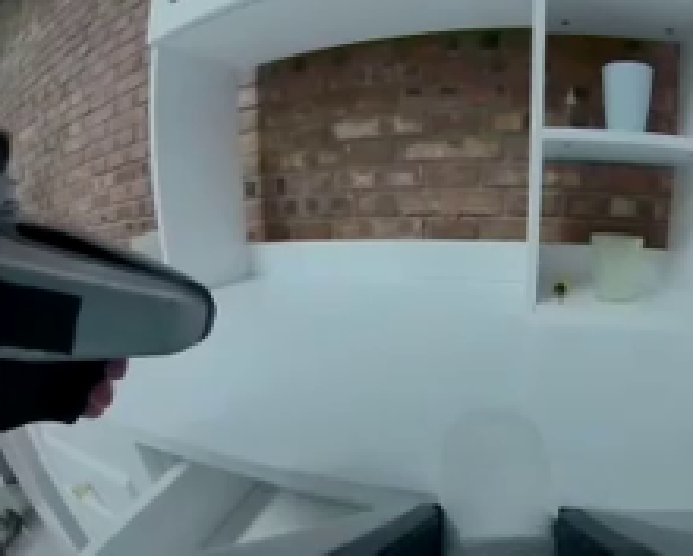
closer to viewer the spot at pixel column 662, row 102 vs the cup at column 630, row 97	The cup at column 630, row 97
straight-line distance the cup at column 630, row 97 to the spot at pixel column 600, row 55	28 cm
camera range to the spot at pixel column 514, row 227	75 cm
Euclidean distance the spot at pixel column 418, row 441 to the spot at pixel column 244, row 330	37 cm
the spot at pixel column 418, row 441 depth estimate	24 cm
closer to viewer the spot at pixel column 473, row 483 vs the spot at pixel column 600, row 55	The spot at pixel column 473, row 483
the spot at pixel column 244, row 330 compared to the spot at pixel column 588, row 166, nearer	The spot at pixel column 244, row 330
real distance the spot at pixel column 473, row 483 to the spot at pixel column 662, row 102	85 cm
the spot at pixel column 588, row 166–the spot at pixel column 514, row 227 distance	21 cm
